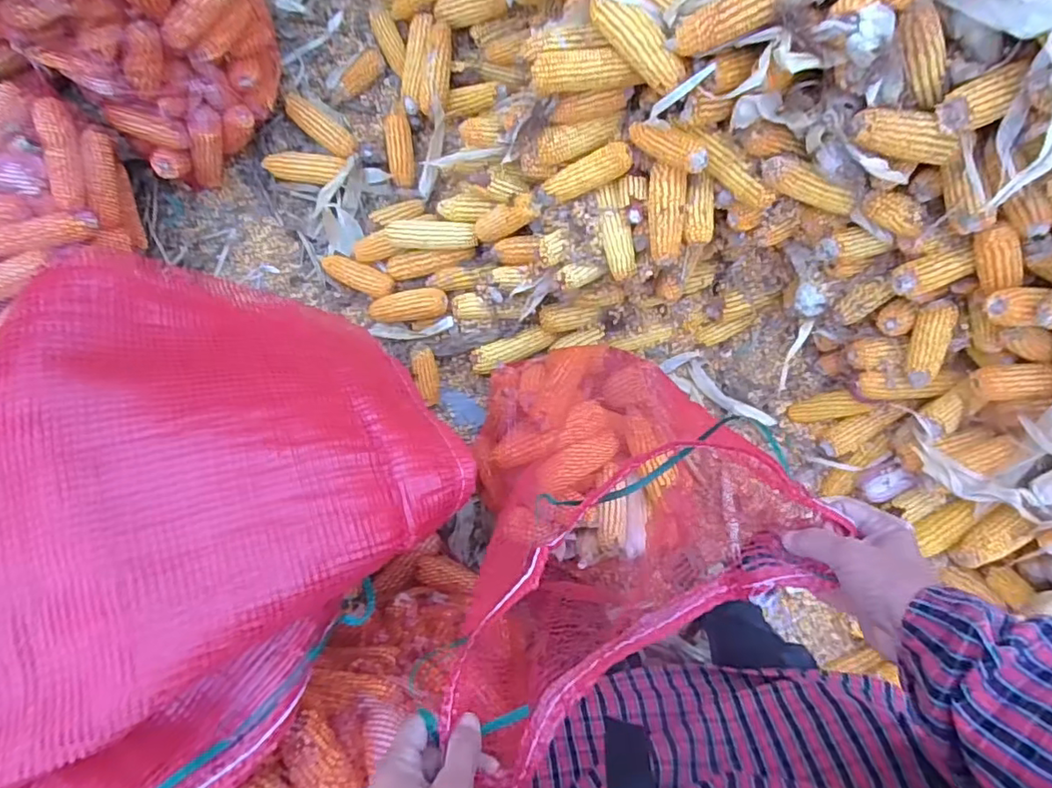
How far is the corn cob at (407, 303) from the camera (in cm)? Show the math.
Edge pixels: (368, 310), (448, 301)
Real size ≈ 14.9 cm
Apparent size = √((448 - 368)² + (310 - 301)²) = 81 px
Focal length ≈ 580 px
Distance from the camera = focal length · real size / apparent size = 580 · 14.9 / 81 = 106.7 cm
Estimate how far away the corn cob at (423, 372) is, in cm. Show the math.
Edge pixels: (419, 348), (433, 406)
Real size ≈ 11.6 cm
Apparent size = √((433 - 419)² + (406 - 348)²) = 60 px
Distance from the camera = focal length · real size / apparent size = 580 · 11.6 / 60 = 112.1 cm
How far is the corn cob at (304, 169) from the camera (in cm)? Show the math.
Edge pixels: (262, 162), (339, 172)
Real size ≈ 14.1 cm
Apparent size = √((339 - 262)² + (172 - 162)²) = 78 px
Distance from the camera = focal length · real size / apparent size = 580 · 14.1 / 78 = 104.8 cm
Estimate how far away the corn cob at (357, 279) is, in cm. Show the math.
Edge pixels: (321, 259), (393, 291)
Real size ≈ 15.0 cm
Apparent size = √((393 - 321)² + (291 - 259)²) = 79 px
Distance from the camera = focal length · real size / apparent size = 580 · 15.0 / 79 = 110.1 cm
